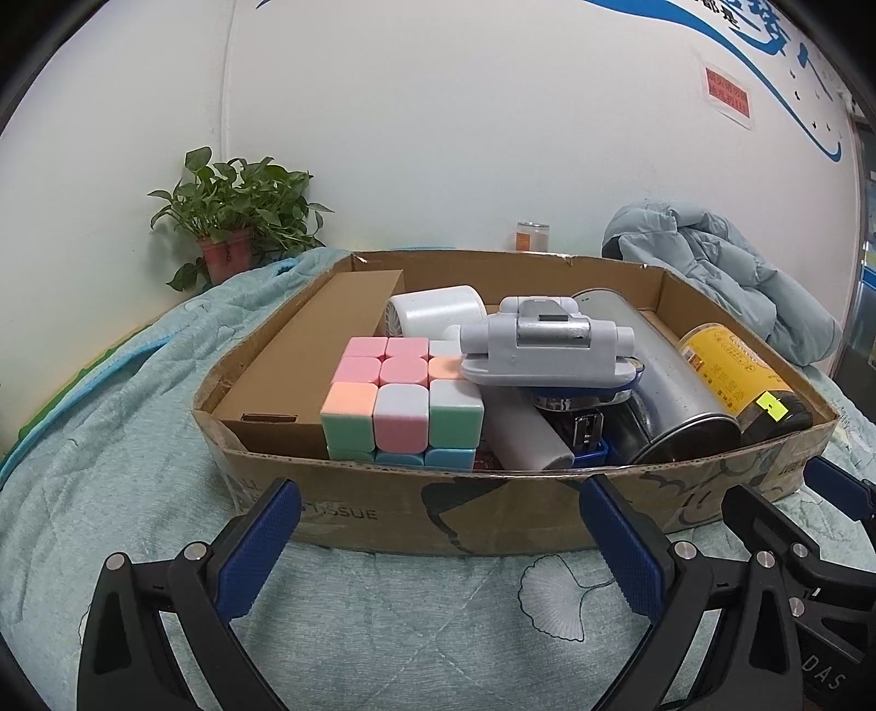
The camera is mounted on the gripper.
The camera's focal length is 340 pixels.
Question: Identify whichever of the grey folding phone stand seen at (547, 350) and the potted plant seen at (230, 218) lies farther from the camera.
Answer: potted plant

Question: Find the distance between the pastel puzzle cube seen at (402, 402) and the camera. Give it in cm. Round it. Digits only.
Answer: 12

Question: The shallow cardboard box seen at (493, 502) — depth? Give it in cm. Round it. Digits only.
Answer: 13

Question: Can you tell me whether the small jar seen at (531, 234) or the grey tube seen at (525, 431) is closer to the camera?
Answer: grey tube

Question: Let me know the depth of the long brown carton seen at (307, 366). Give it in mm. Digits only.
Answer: 186

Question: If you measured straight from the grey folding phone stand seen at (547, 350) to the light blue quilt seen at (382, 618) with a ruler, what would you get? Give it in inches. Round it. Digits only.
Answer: 5

